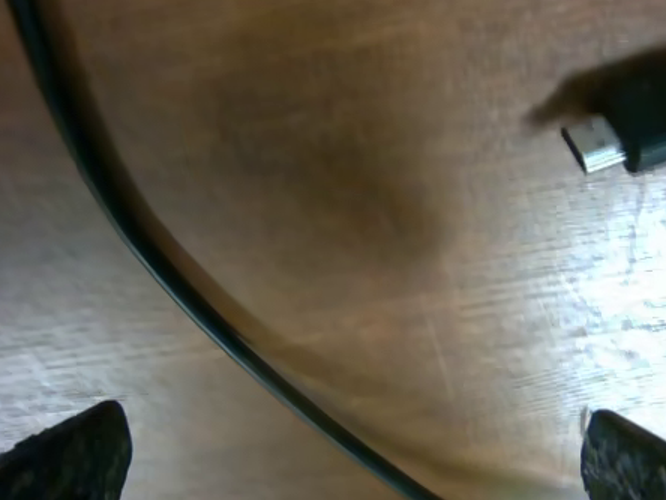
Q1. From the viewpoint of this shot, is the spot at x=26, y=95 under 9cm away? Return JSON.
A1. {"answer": false}

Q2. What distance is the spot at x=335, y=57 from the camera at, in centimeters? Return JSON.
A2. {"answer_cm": 11.5}

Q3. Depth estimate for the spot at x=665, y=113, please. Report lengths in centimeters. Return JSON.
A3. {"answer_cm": 10.5}

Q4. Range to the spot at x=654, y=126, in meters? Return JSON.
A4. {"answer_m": 0.104}

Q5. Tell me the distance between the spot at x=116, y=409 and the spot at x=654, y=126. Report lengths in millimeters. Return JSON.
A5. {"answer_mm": 127}

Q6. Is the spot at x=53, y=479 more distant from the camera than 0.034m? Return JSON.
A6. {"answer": true}

